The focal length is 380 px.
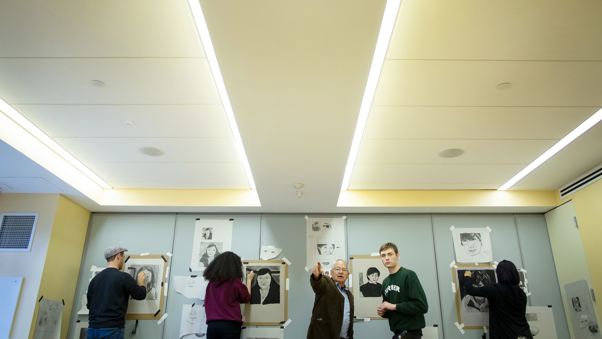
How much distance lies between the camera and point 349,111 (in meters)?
2.49

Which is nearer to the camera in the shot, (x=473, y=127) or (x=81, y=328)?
(x=473, y=127)

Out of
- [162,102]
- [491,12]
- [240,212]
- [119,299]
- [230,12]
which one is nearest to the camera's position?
[230,12]

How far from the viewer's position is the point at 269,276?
4590 millimetres

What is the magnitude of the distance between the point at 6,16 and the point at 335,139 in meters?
2.12

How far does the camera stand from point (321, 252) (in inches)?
185

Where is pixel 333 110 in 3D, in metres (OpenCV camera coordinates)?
(0.22, -0.39, 2.48)

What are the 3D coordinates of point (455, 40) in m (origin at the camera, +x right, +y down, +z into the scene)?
(0.91, -0.76, 2.22)

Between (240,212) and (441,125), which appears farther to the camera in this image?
(240,212)

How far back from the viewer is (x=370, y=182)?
4449 millimetres

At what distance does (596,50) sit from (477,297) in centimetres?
310

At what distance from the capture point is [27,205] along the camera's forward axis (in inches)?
164

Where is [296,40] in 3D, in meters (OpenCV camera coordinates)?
(-0.02, -0.65, 1.91)

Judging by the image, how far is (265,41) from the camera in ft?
6.28

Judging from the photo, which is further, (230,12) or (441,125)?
(441,125)

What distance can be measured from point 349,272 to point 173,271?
2133mm

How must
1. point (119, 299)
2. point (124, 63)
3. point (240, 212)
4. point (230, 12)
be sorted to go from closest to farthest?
point (230, 12) → point (124, 63) → point (119, 299) → point (240, 212)

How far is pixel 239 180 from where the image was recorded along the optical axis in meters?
4.40

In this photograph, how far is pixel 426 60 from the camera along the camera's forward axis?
2.39 metres

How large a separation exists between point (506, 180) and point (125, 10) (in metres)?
4.18

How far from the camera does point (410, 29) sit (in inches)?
84.3

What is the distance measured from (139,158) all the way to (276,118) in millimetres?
1914

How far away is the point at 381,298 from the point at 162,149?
297cm
